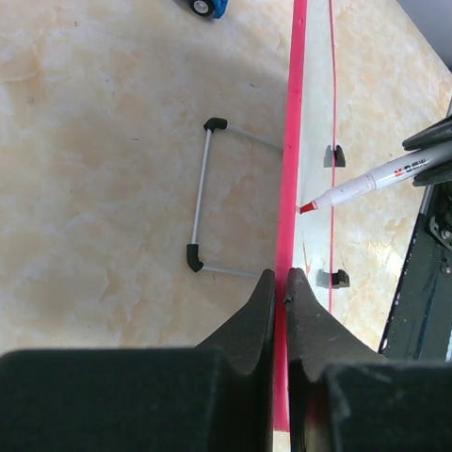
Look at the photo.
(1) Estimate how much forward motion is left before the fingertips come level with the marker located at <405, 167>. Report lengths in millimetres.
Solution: 54 millimetres
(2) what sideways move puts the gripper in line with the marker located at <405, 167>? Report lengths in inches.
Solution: 2.1 inches right
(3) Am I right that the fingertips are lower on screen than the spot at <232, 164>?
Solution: yes
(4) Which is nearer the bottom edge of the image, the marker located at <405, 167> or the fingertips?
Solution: the fingertips
